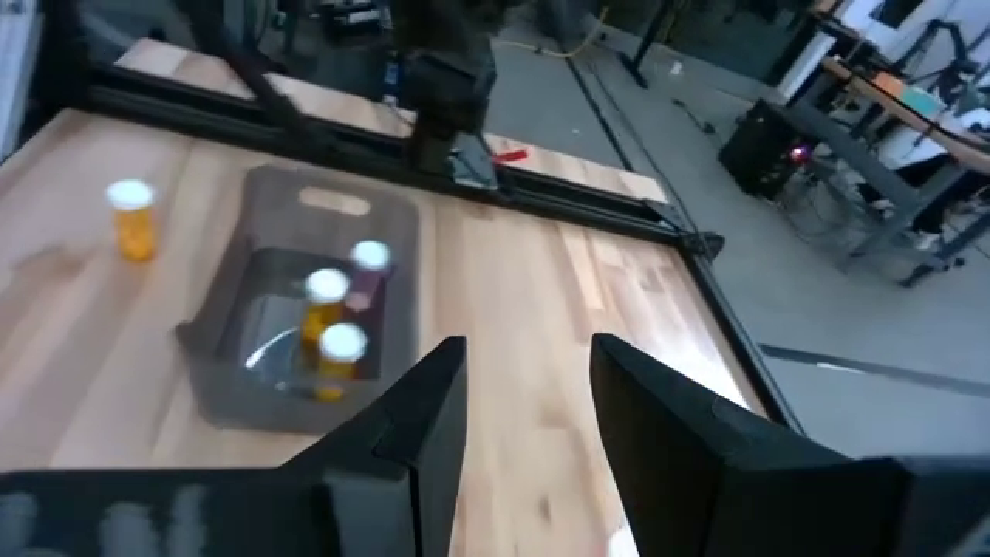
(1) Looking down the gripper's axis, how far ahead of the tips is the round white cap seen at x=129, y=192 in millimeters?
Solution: about 260 mm
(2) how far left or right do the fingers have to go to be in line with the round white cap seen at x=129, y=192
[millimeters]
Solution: 274 mm left
